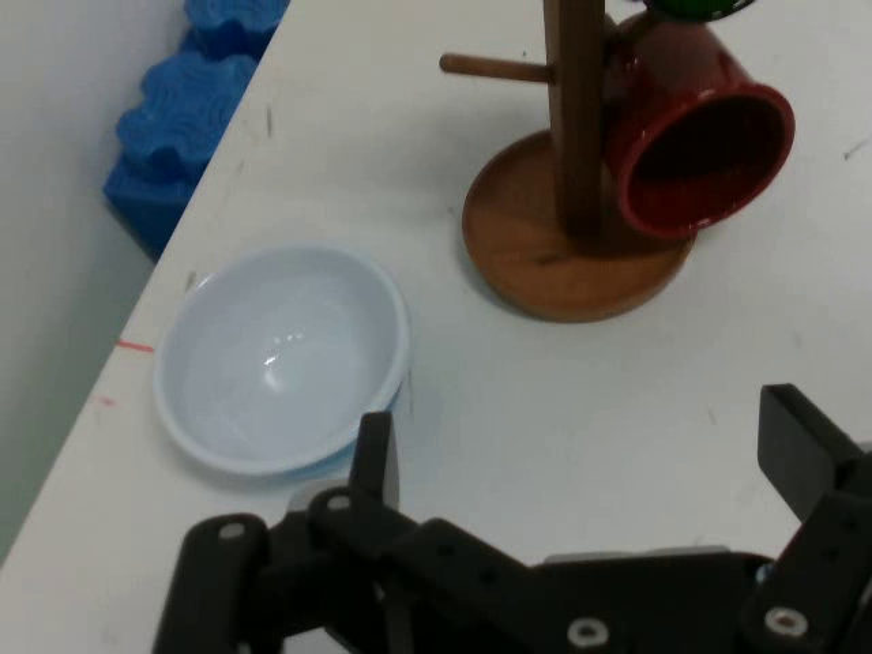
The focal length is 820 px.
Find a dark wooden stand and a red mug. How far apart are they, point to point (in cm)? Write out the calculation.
Dark wooden stand: pixel (549, 241), depth ≈ 51.0 cm
Red mug: pixel (698, 135), depth ≈ 47.8 cm
Difference across the image ≈ 9.9 cm
Depth difference = 51.0 - 47.8 = 3.2 cm
Straight-line distance = √(difference across the image² + depth difference²) = √(9.9² + 3.2²) = 10.4 cm
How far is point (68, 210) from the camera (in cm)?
69.2
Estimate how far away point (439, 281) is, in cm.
52.8
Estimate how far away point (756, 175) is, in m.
0.46
